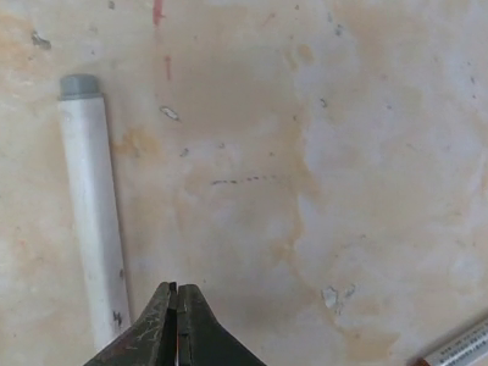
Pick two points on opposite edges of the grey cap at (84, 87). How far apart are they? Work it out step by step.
True size: about 1.1 cm
Endpoints: (61, 87), (98, 87)
Size in pixels = 98 - 61 = 37 px
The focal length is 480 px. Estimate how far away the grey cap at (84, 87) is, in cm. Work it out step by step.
Distance from the camera = focal length * true size / size in pixels = 480 * 1.1 / 37 = 14.3 cm
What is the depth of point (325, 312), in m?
0.17
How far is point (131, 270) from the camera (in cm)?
16.1
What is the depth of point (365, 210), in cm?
16.4
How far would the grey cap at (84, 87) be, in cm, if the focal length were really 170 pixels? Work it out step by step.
Distance from the camera = focal length * true size / size in pixels = 170 * 1.1 / 37 = 5.1 cm
